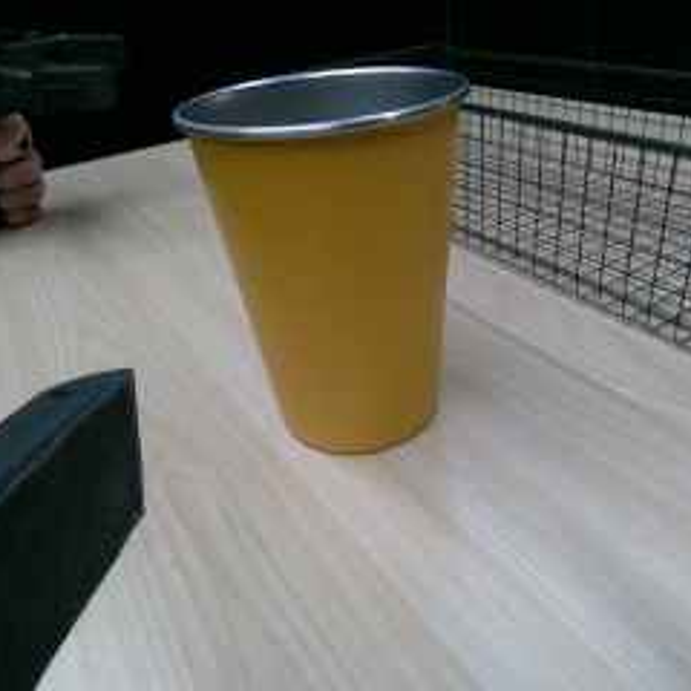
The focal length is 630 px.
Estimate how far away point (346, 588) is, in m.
0.171
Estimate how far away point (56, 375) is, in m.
0.279
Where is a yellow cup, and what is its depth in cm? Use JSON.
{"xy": [321, 145], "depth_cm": 15.0}
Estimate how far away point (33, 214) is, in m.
0.459
